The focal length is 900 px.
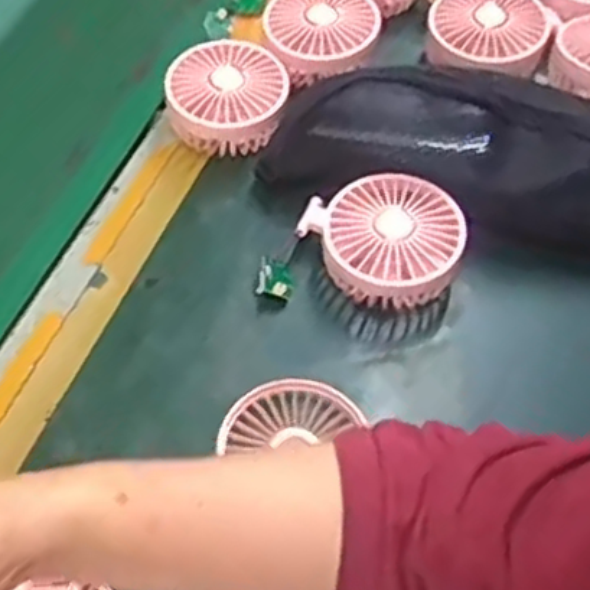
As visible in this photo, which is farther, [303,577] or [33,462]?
[33,462]

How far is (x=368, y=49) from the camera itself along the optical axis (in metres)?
0.68

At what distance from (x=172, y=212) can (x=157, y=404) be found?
15.2 centimetres

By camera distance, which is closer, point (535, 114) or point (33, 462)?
point (33, 462)

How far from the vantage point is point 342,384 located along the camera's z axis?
0.56 meters

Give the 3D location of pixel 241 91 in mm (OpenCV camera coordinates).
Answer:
(-38, -145, 641)

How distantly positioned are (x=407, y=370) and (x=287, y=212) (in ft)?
0.49

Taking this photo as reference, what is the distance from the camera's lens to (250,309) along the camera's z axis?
0.59 metres

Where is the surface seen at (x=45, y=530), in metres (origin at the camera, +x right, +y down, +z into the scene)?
(-0.097, 0.091, 0.344)

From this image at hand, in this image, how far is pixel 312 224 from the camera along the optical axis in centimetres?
59.5

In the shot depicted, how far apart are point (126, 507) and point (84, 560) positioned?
0.087ft

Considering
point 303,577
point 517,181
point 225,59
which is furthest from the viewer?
point 225,59

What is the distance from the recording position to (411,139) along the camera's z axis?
23.63 inches

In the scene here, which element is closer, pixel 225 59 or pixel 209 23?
pixel 225 59

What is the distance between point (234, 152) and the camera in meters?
0.66

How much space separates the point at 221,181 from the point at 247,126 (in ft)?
0.15

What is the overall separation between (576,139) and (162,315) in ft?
0.95

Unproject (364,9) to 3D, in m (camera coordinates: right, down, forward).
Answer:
(0.052, -0.219, 0.696)

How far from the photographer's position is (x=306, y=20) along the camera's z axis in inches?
26.71

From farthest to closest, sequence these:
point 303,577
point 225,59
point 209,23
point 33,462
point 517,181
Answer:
point 209,23 > point 225,59 > point 517,181 > point 33,462 > point 303,577

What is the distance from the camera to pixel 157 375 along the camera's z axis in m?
0.55

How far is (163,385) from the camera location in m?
0.55

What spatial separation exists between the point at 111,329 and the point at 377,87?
23.8 centimetres
